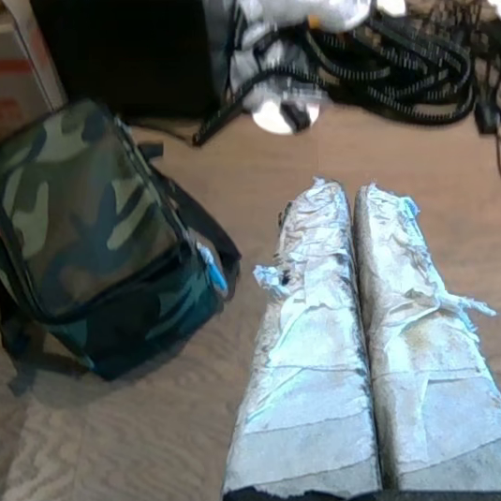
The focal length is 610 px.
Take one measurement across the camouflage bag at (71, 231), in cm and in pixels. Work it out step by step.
Physical size ≈ 34.1 cm
Opposite edges: (4, 142), (161, 350)
Size in the image = √((161 − 4)² + (350 − 142)²) = 261 px
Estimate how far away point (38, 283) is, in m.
0.670
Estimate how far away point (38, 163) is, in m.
0.763
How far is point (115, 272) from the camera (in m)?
0.676
